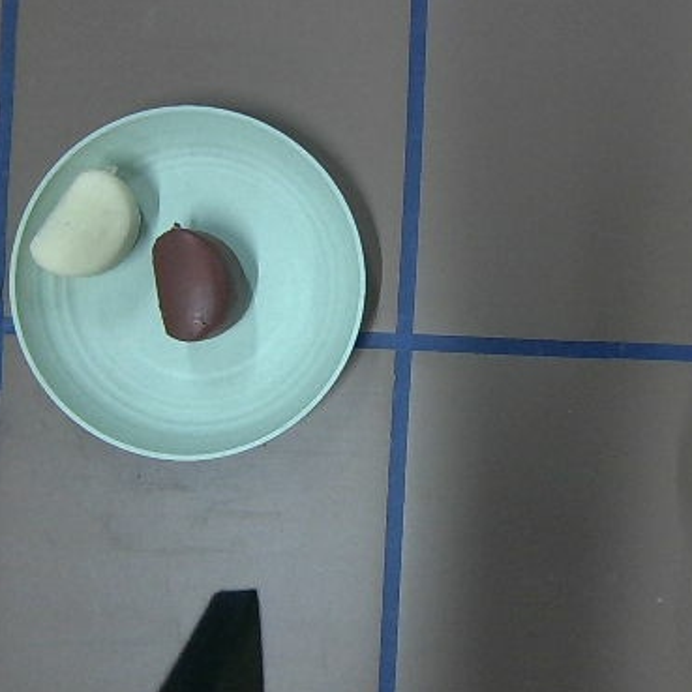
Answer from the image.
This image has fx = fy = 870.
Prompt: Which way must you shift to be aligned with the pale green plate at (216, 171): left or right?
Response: left

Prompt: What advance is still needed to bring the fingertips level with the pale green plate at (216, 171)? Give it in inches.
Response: 14.5 in

